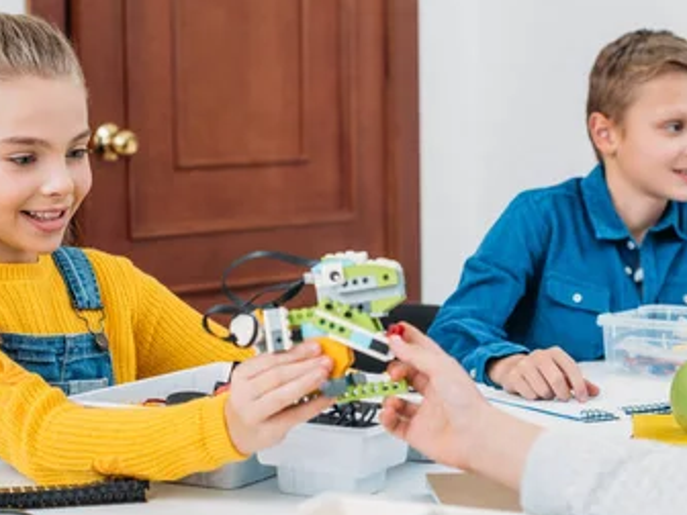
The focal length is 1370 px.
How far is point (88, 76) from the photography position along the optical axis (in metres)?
2.78

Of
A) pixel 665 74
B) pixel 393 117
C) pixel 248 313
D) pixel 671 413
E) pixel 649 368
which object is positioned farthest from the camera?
pixel 393 117

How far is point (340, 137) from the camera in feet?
11.0

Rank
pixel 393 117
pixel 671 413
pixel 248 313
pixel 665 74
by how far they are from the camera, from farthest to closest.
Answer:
pixel 393 117 > pixel 665 74 > pixel 671 413 > pixel 248 313

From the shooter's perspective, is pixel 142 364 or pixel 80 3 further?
pixel 80 3

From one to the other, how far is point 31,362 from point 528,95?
2.21 m

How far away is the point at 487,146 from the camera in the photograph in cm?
367

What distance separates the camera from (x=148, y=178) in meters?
2.90

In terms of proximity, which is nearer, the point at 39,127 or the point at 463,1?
the point at 39,127

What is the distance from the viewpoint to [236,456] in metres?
1.26

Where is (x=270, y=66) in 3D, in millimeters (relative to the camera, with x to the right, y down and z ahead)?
(-167, -440, 3139)

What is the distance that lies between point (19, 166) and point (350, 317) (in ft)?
2.09

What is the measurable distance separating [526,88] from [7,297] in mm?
2179

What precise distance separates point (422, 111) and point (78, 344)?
1959 mm

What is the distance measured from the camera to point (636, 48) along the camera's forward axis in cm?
242

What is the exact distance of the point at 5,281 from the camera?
1678 mm

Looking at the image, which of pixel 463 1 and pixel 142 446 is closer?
pixel 142 446

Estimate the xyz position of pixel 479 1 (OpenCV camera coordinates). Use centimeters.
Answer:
(36, -69, 365)

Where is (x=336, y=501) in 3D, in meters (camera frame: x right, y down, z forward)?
(-0.01, 0.19, 1.09)

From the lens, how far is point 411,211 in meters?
3.50

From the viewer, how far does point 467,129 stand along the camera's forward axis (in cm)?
366

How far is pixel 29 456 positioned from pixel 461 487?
1.37ft

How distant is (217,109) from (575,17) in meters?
1.04
